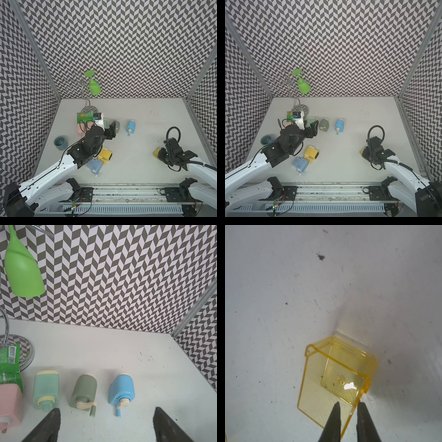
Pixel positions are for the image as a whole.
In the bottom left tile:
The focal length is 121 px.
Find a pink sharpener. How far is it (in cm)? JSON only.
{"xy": [1, 403], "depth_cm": 23.2}
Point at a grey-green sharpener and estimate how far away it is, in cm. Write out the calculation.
Pixel: (84, 389)
Opposite edges: (73, 391), (95, 395)
Span in the image = sqrt((95 - 73)^2 + (395 - 391)^2) = 22 px
Actual span ≈ 5.4 cm
Distance from the camera = focal length * actual span / span in the image = 121 * 5.4 / 22 = 29.7 cm
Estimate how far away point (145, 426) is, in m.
0.366
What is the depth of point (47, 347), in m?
0.457
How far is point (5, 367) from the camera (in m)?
0.300
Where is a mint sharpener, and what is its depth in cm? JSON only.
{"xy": [45, 389], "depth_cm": 27.1}
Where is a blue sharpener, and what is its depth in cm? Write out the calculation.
Pixel: (122, 388)
Opposite edges: (112, 404), (132, 378)
Span in the image = sqrt((132 - 112)^2 + (404 - 378)^2) = 33 px
Actual span ≈ 9.7 cm
Distance from the camera = focal length * actual span / span in the image = 121 * 9.7 / 33 = 35.6 cm
